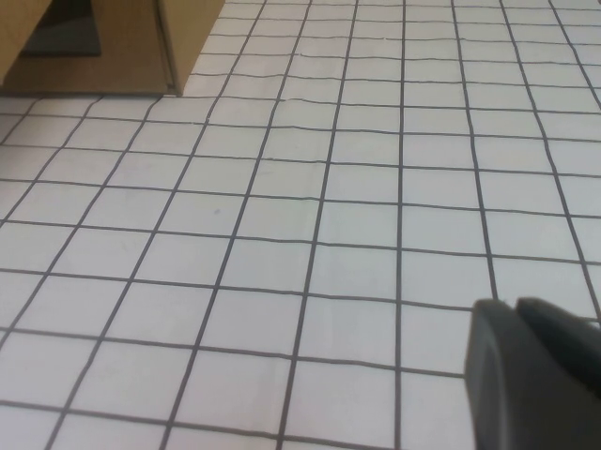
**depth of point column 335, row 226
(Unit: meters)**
0.332

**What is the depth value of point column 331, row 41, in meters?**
0.518

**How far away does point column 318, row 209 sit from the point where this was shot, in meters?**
0.344

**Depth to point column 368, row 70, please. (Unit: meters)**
0.472

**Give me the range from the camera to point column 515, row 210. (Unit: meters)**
0.335

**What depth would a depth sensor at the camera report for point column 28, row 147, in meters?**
0.409

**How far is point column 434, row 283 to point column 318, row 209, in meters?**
0.086

